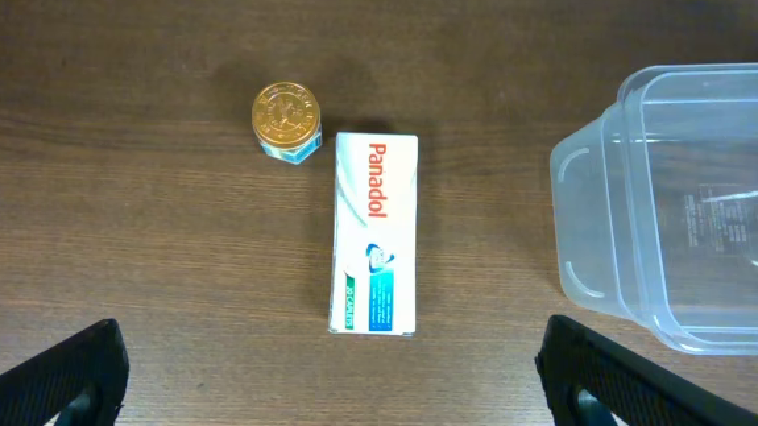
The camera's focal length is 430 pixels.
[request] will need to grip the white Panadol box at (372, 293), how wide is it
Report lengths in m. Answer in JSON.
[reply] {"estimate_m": 0.048}
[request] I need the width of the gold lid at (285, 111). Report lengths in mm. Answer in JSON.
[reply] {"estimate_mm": 39}
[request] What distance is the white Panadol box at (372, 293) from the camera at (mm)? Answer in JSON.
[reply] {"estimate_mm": 252}
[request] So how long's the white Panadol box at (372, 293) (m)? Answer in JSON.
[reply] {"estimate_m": 0.119}
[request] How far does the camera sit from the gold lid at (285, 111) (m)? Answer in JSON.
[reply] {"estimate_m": 0.248}
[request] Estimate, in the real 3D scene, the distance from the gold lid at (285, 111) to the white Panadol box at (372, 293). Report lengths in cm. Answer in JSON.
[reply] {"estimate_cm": 11.8}
